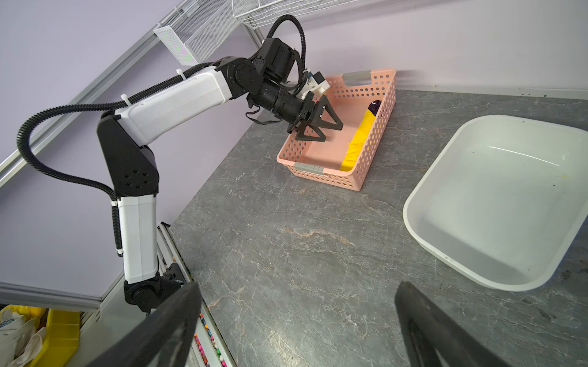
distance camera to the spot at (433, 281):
0.318 m
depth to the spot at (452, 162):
0.367 m
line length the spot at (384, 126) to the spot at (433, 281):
0.321 m
